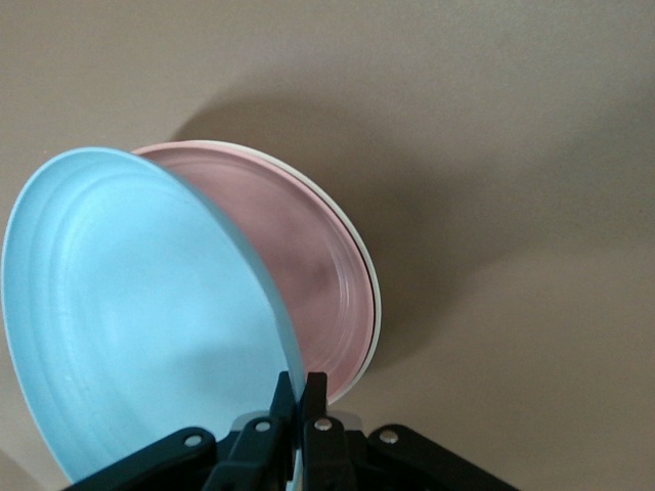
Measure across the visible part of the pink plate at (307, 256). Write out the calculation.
Actual size ≈ 15.1 cm
Edges: (206, 140), (373, 353)
Size in pixels = √((373 - 206)² + (353 - 140)²) = 271 px
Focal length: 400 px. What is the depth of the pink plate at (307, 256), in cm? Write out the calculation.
Distance = focal length × actual size / size in pixels = 400 × 15.1 / 271 = 22.3 cm
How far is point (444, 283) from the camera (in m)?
0.240
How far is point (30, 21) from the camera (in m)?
0.240
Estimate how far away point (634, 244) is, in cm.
20.6
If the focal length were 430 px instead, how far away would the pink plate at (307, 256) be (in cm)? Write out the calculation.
Distance = focal length × actual size / size in pixels = 430 × 15.1 / 271 = 24.0 cm
